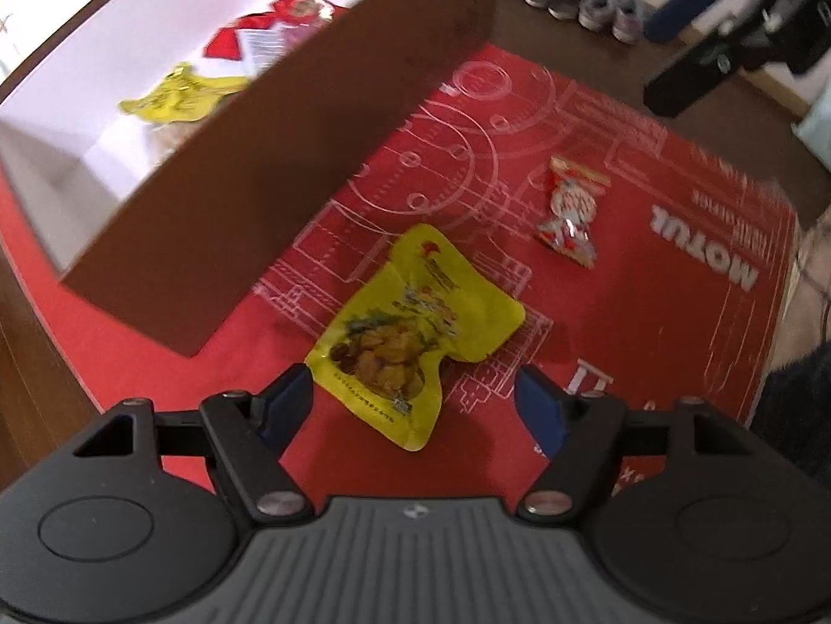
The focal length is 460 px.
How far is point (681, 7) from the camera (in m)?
0.19
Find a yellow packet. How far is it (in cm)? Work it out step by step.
Position in the image: (425, 306)
Opposite edges: (354, 412), (471, 266)
Size in pixels = √((471 − 354)² + (412 − 266)²) = 187 px
Physical size ≈ 10.2 cm
Distance = focal length × physical size ÷ size in pixels = 460 × 10.2 ÷ 187 = 25.1 cm
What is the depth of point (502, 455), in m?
0.22
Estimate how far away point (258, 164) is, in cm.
21.2
